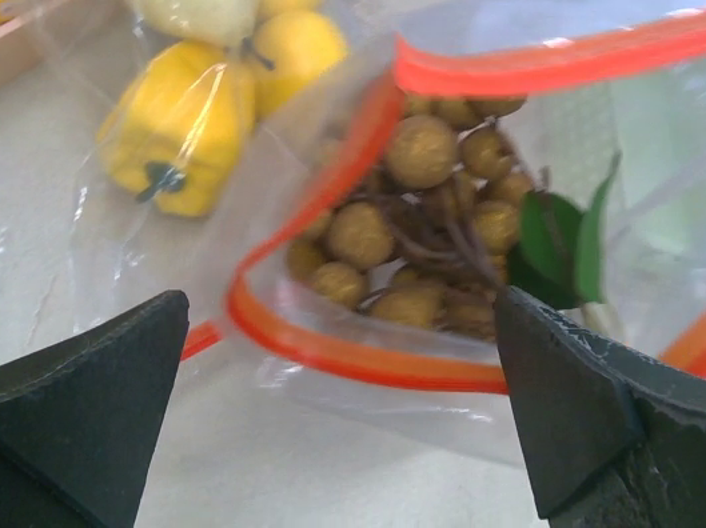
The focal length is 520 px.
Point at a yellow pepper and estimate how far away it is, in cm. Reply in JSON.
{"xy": [172, 138], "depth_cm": 24.7}
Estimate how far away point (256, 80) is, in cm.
28.5
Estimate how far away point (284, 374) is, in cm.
29.8
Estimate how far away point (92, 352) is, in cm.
9.6
